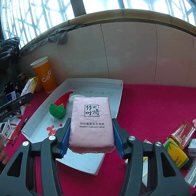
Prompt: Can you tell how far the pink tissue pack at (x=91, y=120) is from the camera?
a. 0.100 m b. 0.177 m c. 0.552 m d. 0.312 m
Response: a

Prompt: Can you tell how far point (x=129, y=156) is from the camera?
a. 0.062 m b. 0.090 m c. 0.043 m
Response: a

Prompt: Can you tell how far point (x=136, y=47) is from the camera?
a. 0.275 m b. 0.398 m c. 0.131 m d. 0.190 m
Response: a

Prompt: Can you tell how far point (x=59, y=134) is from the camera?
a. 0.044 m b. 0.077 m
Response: b

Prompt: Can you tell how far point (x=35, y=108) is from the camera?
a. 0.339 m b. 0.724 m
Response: a

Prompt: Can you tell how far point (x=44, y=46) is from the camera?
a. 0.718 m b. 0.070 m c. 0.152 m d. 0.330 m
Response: d

